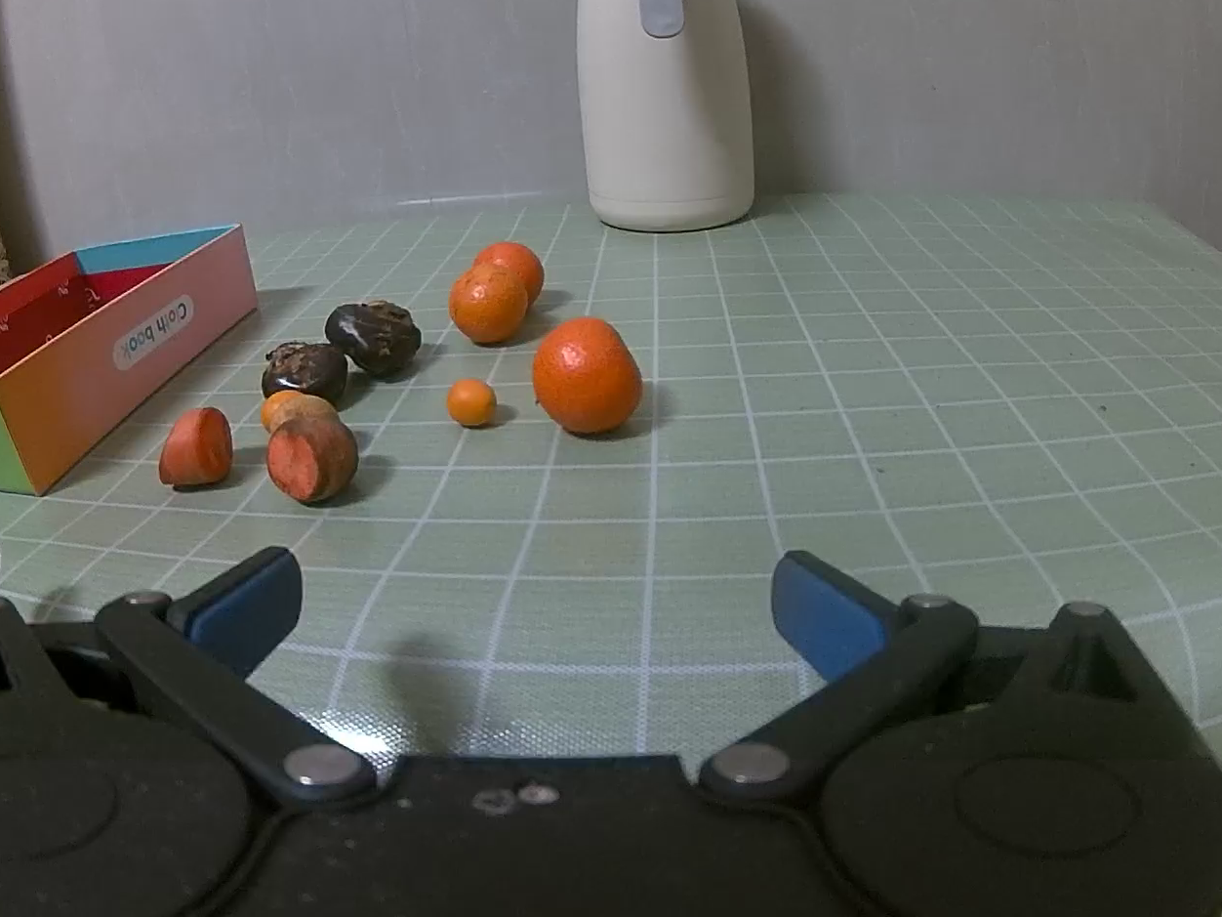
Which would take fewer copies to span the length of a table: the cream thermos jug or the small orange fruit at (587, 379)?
The cream thermos jug
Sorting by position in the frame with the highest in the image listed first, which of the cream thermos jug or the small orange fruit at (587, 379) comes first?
The cream thermos jug
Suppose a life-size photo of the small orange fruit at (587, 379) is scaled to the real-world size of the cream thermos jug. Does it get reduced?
No
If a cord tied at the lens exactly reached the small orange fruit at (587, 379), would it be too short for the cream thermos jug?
Yes
